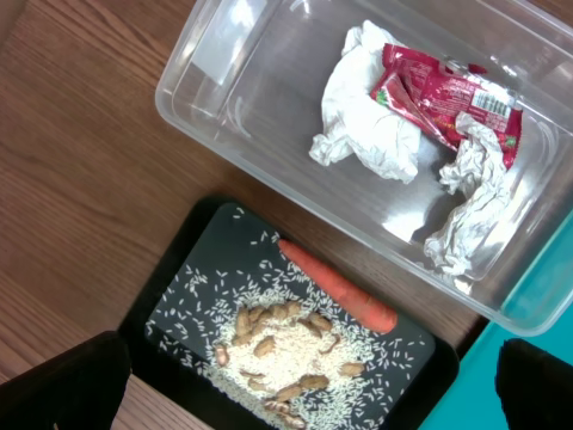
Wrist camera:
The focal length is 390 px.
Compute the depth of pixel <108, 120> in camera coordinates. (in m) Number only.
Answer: 0.390
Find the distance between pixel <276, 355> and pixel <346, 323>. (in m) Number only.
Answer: 0.075
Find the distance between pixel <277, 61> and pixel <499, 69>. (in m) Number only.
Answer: 0.199
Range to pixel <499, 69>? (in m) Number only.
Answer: 0.327
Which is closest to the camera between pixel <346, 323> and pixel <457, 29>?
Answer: pixel <457, 29>
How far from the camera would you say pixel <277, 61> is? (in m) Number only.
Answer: 0.360
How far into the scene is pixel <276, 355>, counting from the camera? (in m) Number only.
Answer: 0.376
